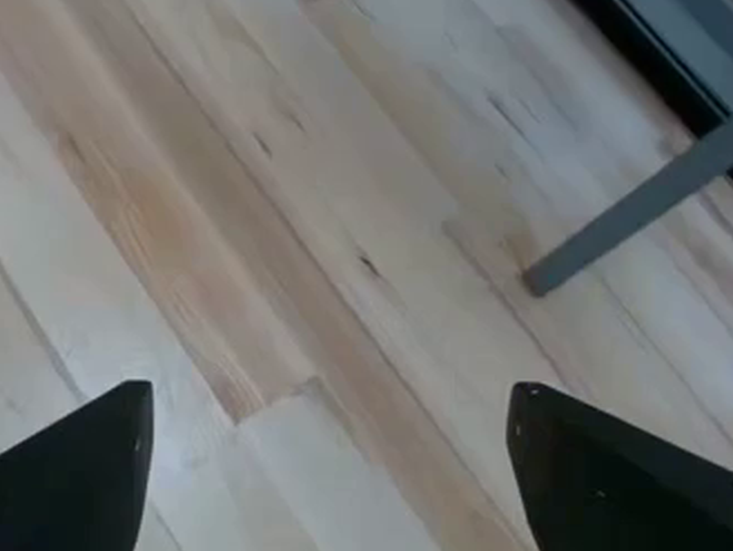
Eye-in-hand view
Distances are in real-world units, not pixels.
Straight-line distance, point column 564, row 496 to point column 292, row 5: thirty-seven centimetres.
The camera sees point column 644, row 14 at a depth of fifty-four centimetres.
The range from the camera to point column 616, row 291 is forty-one centimetres.
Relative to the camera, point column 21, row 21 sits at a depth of thirty-two centimetres.
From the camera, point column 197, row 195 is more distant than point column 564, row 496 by twenty-two centimetres.
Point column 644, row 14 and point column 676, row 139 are nine centimetres apart.
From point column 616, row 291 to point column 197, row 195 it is twenty-four centimetres.
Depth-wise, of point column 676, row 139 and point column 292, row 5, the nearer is point column 292, row 5.
